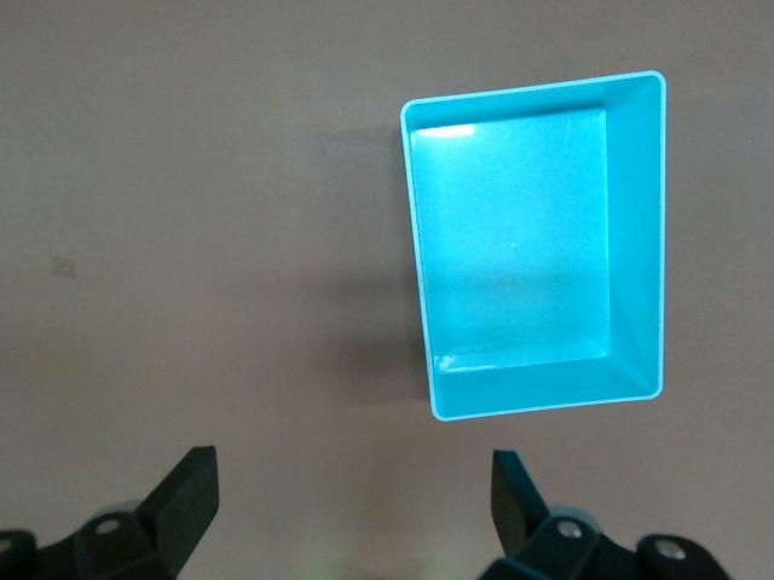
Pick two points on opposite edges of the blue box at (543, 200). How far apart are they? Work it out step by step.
Physical size ~ 32.1 cm
Edges: (531, 87), (565, 406)
Size in the image = sqrt((565 - 531)**2 + (406 - 87)**2) = 321 px
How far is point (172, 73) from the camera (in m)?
0.512
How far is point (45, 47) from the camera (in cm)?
50.8
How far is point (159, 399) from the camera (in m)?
0.593
